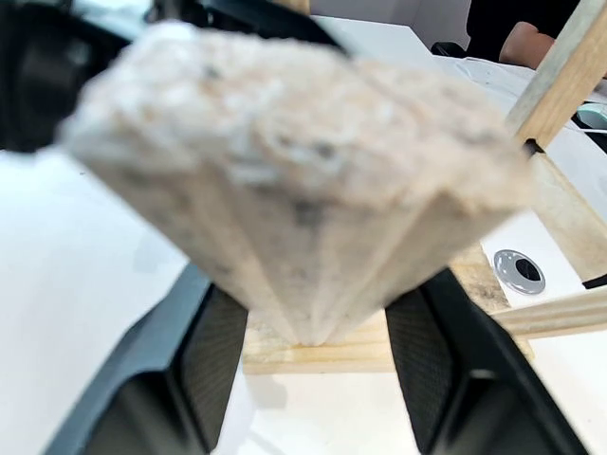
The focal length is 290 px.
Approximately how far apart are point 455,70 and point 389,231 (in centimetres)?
67.2

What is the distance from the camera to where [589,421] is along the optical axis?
0.688 feet

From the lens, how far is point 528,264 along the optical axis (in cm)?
29.1

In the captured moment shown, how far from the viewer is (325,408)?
0.661 feet

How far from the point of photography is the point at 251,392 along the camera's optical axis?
203 millimetres

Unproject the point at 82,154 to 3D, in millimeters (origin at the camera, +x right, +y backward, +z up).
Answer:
(-28, -36, 11)

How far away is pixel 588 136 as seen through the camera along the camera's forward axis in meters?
0.460

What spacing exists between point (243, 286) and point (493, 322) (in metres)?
0.054

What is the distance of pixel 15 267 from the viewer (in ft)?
0.783

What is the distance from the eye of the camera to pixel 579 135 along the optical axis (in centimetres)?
45.8

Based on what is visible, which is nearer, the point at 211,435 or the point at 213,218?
the point at 213,218

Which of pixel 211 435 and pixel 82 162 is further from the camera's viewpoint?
pixel 211 435

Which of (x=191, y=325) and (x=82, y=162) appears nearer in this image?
(x=82, y=162)

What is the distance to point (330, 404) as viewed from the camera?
0.665 ft

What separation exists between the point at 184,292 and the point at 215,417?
31 millimetres

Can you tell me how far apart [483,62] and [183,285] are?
774mm

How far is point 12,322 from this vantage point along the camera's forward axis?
21.4cm

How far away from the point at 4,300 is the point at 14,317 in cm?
1.9

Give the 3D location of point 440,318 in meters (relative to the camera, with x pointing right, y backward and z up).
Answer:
(0.028, -0.061, -0.016)

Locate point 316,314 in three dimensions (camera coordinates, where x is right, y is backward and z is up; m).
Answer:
(0.002, -0.076, -0.019)
